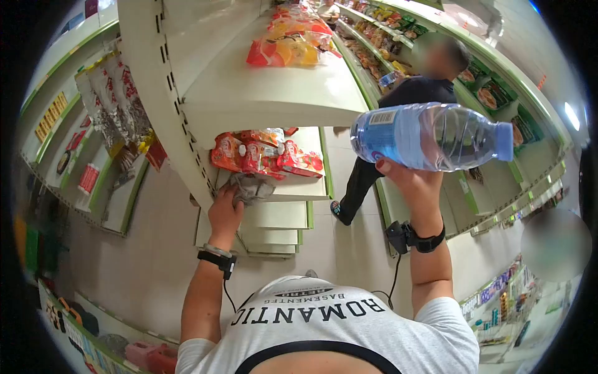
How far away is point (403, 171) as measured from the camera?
0.189m

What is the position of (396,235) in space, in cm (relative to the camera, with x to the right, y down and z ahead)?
(15.1, 7.7, 27.7)

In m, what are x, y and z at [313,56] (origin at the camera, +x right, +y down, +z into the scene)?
(0.022, -0.279, 0.337)

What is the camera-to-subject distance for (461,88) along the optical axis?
74.0 cm

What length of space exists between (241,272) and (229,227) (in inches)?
39.67

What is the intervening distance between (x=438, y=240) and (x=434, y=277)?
97 millimetres

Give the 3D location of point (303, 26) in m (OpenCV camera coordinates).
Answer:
(0.002, -0.516, 0.451)

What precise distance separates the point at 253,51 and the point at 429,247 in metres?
0.499

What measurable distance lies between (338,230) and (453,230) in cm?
98.1

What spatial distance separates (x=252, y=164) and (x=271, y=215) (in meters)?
0.412

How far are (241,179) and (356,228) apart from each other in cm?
130.4

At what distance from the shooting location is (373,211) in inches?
67.69

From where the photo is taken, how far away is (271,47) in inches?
11.92

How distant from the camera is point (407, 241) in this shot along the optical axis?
0.282m

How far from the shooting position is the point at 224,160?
456mm

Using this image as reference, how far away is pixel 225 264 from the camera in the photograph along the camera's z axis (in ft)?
1.315

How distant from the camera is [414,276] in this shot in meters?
0.316

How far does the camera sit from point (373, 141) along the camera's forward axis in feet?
0.649
